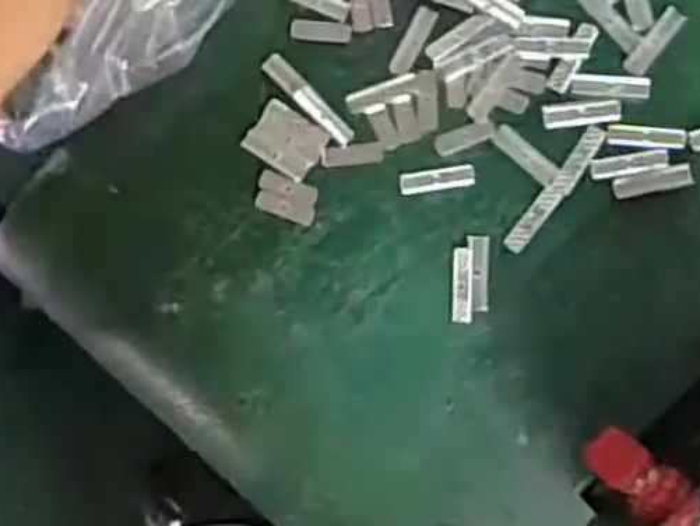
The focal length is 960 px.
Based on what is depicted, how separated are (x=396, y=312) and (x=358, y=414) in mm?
44

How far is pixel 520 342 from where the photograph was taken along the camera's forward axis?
1.303ft

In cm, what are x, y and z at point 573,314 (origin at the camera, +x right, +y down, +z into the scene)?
(9.0, 2.1, 39.4)

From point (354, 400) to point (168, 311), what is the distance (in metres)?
0.088

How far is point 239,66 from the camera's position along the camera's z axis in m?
0.409

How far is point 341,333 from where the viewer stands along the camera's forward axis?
0.398 metres

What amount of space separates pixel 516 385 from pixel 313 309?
88 millimetres

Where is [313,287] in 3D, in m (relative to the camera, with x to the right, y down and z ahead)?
(-0.015, 0.010, 0.402)

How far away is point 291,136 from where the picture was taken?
406mm

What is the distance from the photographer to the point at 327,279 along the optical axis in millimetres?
402

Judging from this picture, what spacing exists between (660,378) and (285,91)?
19.1cm

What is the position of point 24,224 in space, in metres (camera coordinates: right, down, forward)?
(-0.143, -0.017, 0.417)

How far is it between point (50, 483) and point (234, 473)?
0.827 m

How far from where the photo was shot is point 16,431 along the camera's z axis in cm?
114.9

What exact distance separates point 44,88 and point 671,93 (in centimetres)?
25.2

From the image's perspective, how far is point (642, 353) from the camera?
1.267ft

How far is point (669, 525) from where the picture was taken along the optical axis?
11.55 inches

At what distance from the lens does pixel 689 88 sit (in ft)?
1.296
